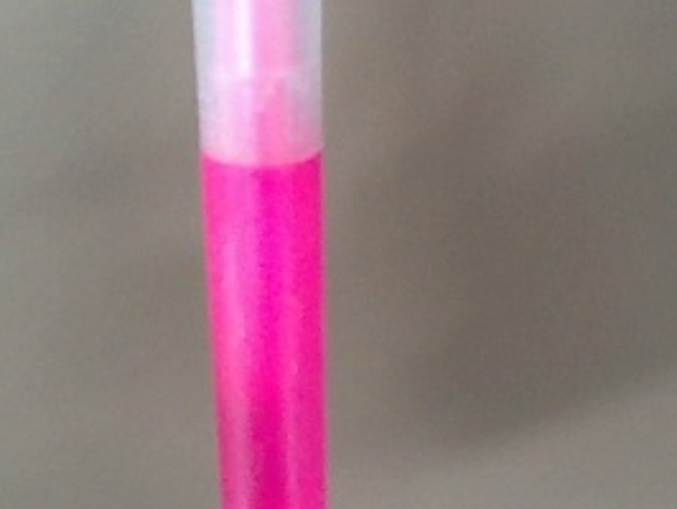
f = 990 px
Compute the depth of pixel (413, 477) in camera coordinates. Report lengths in meters. About 0.219 meters.
Which one is more in the foreground, pixel (617, 230) or pixel (301, 390)? Pixel (301, 390).
is pixel (525, 13) further away than 0.4 meters from cam No.
